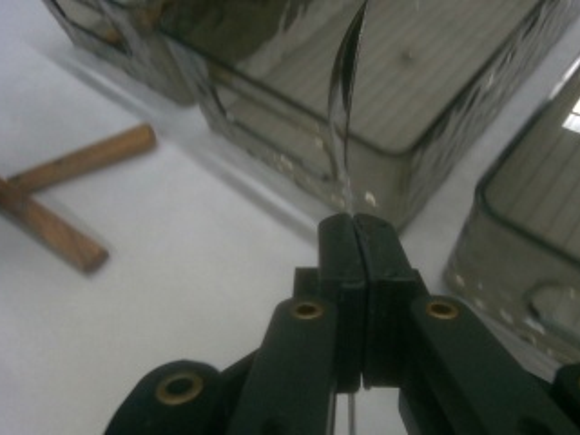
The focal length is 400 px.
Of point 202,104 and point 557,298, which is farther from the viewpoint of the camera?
point 202,104

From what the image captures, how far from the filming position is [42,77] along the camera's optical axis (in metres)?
0.33

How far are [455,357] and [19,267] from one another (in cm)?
25.7

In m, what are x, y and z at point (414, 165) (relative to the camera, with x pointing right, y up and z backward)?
(0.050, 0.021, -0.154)

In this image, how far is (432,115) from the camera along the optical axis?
245mm

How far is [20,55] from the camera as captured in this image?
0.34 m

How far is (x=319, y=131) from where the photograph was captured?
0.16 meters

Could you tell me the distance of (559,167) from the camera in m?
0.21

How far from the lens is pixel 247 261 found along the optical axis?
21.7 cm

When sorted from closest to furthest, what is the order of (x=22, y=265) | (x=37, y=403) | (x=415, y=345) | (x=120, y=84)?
1. (x=415, y=345)
2. (x=37, y=403)
3. (x=22, y=265)
4. (x=120, y=84)

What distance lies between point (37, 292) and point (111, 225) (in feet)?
0.17

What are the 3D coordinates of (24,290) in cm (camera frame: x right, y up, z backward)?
(-14.8, -4.1, -22.9)

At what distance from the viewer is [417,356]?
65mm

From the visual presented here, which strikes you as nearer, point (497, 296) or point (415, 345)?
point (415, 345)

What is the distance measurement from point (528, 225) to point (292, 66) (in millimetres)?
190

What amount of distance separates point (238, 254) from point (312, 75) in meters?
0.14

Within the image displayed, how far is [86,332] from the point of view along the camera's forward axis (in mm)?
211
